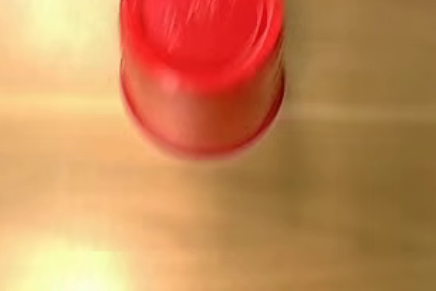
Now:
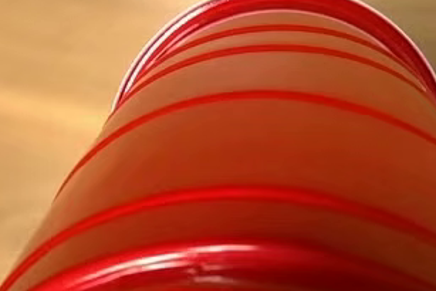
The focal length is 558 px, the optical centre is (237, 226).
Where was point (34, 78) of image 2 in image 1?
out of view
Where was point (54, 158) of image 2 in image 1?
out of view
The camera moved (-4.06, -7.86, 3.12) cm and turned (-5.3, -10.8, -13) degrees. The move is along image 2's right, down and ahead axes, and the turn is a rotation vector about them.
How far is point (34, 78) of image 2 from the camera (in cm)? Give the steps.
Match in image 1: out of view, so can't triangulate
Depth ≈ 29.7 cm
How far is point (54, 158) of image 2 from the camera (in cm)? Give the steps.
Match in image 1: out of view, so can't triangulate
Depth ≈ 30.2 cm
